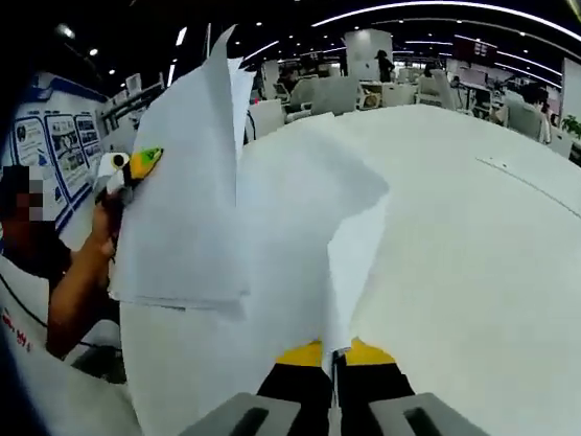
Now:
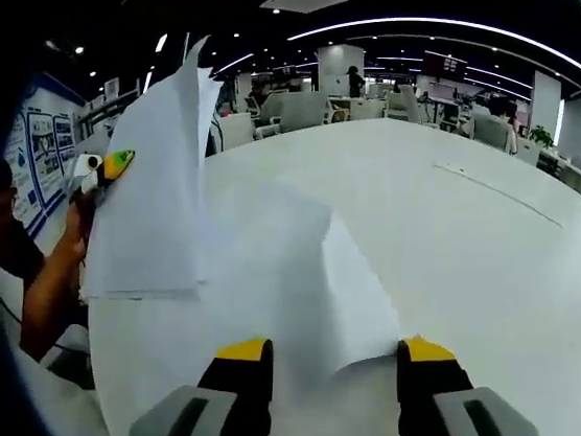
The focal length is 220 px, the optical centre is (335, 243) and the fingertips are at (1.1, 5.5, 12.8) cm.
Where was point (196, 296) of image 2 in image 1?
[239, 305]
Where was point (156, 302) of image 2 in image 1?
[195, 313]
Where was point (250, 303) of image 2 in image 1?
[297, 313]
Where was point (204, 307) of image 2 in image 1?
[248, 316]
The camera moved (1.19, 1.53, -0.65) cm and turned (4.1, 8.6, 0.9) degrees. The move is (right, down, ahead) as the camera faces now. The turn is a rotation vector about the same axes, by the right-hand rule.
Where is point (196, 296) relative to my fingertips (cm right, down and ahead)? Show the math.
Same point in image 1: (239, 305)
Lens distortion: too large to triangulate
Depth by eye ≈ 14.6 cm
Right of the camera ≈ -10.9 cm
Down from the camera ≈ 4.2 cm
From the fingertips = (right, down, depth) - fingertips = (-10.9, 4.2, 14.6) - (1.1, 5.5, 12.8) = (-12.0, -1.3, 1.8) cm
Between the fingers? no
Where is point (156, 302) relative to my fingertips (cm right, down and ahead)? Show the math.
Same point in image 1: (195, 313)
Lens distortion: too large to triangulate
Depth by eye ≈ 13.5 cm
Right of the camera ≈ -15.1 cm
Down from the camera ≈ 5.0 cm
From the fingertips = (right, down, depth) - fingertips = (-15.1, 5.0, 13.5) - (1.1, 5.5, 12.8) = (-16.2, -0.5, 0.7) cm
Between the fingers? no
